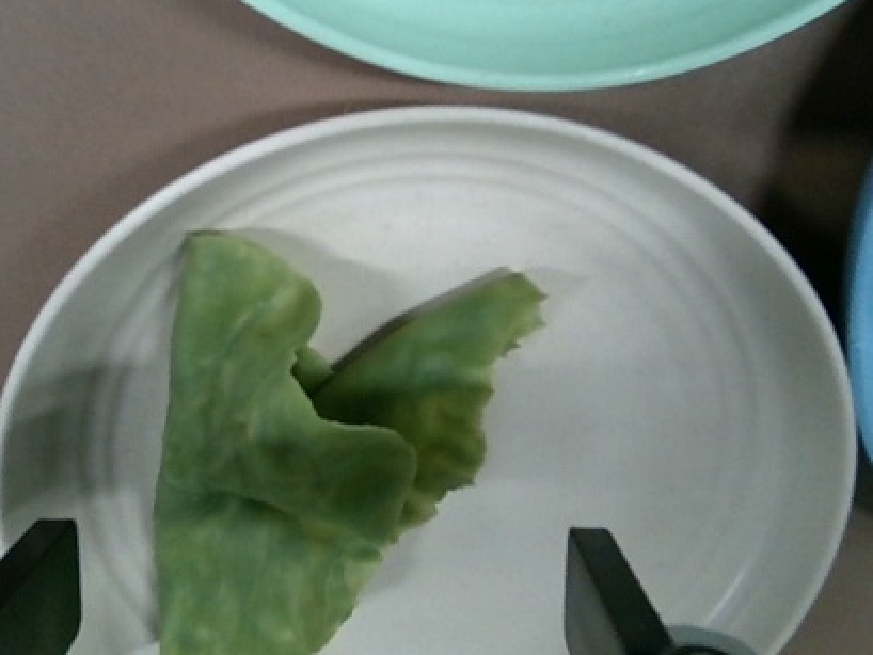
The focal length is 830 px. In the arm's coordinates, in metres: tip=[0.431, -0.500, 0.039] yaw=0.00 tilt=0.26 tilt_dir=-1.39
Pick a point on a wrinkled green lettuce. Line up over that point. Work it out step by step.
Wrinkled green lettuce: at (299, 459)
Where the gripper would land: (324, 525)
Offset right in the image ≈ -0.003 m
Offset up in the image ≈ 0.021 m
Image right, in the arm's axes = (cos(yaw), sin(yaw)) = (cos(0.00), sin(0.00)) = (1.000, 0.000)
Image up, in the arm's axes = (-sin(yaw), cos(yaw)) = (0.000, 1.000)
Move = offset right × image right + offset up × image up = -0.003 × (1.000, 0.000) + 0.021 × (0.000, 1.000) = (-0.003, 0.021) m
Target = tip + move = (0.431, -0.500) + (-0.003, 0.021) = (0.428, -0.479) m
Length of the move = √((-0.003)² + 0.021²) = 0.021 m
Lined up before moving (within 0.02 m)? 0.021 ≥ 0.02, so no
